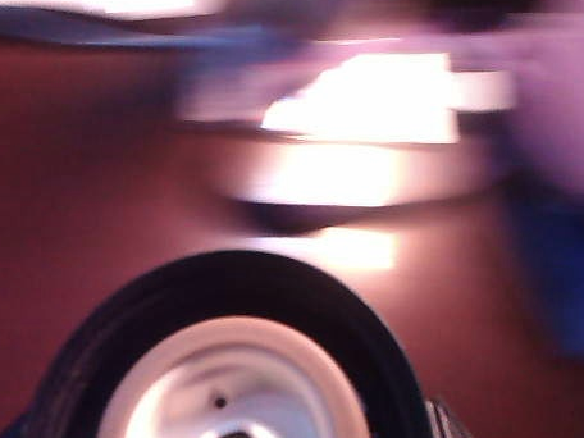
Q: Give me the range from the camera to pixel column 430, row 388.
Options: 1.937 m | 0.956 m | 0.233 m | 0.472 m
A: 0.233 m
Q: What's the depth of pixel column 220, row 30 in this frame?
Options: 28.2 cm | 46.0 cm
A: 28.2 cm
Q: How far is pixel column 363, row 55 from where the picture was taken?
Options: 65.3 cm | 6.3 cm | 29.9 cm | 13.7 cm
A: 29.9 cm
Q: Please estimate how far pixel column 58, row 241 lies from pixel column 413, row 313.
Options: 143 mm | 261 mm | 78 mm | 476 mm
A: 143 mm
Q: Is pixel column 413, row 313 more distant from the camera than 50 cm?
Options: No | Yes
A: No
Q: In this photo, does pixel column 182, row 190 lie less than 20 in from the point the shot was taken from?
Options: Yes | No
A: Yes
